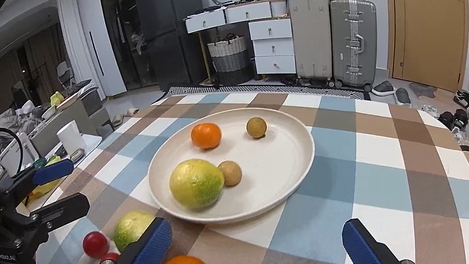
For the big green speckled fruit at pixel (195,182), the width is 5.0 centimetres.
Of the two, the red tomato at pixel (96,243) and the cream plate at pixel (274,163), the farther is the cream plate.
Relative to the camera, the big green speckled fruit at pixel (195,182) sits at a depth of 18.2 centimetres.
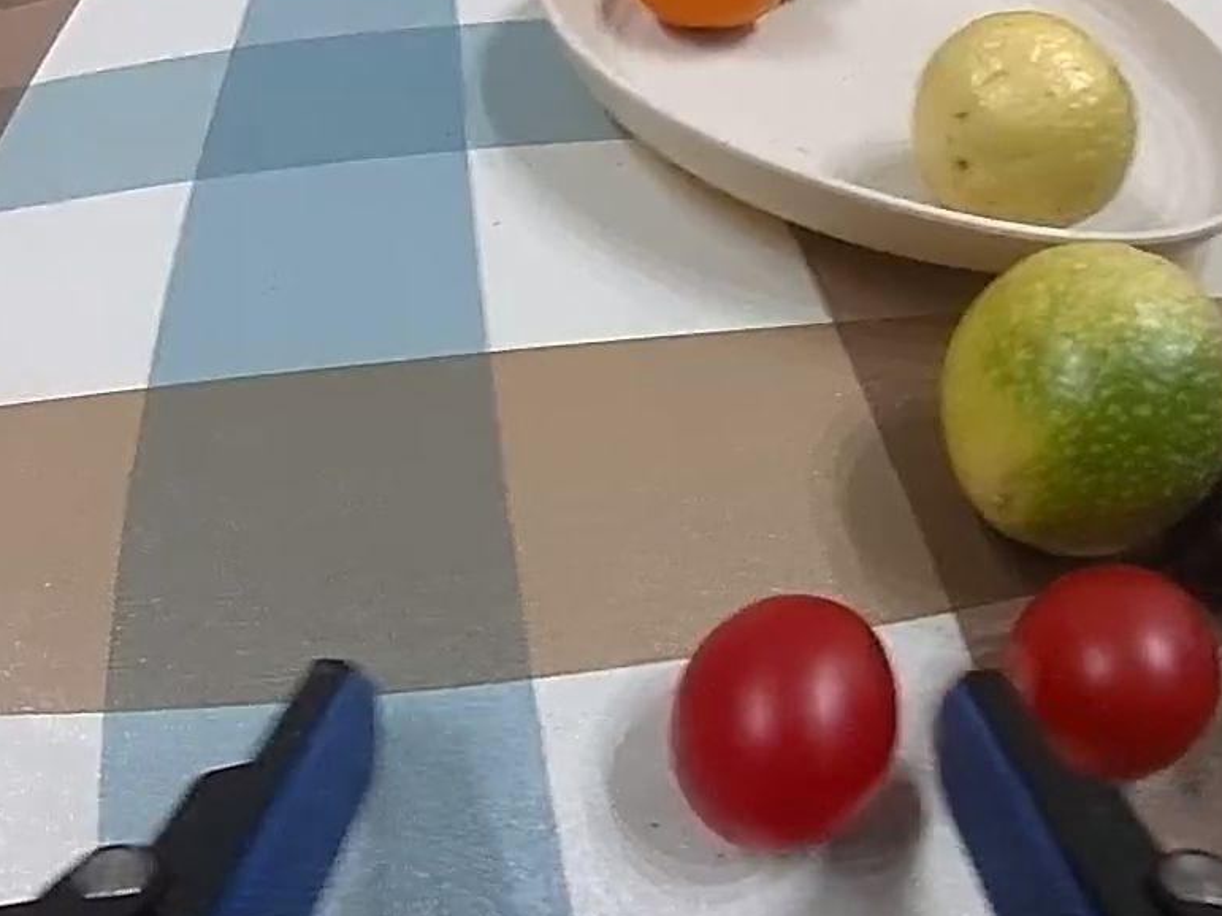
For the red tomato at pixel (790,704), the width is 3.0 centimetres.
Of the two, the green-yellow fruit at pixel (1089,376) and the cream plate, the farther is the cream plate.
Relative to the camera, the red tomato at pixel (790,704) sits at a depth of 12.0 centimetres.
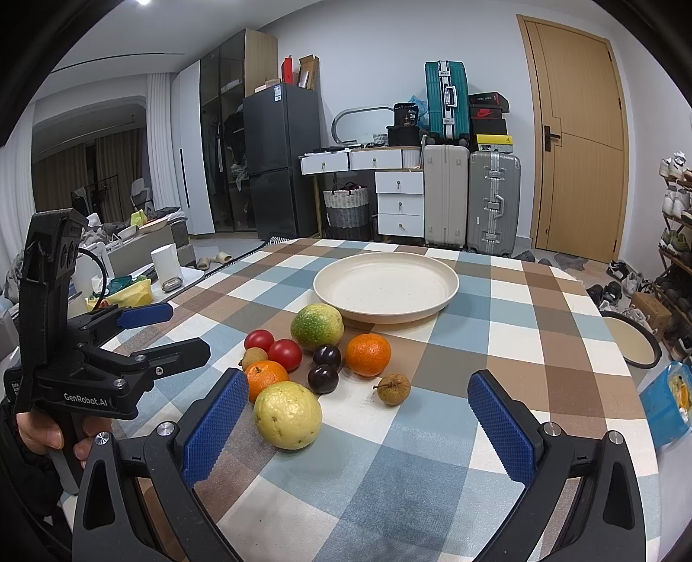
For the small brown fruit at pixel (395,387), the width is 2.6 centimetres.
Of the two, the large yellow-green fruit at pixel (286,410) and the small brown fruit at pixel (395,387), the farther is the small brown fruit.
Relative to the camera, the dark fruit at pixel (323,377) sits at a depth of 21.1 centimetres.
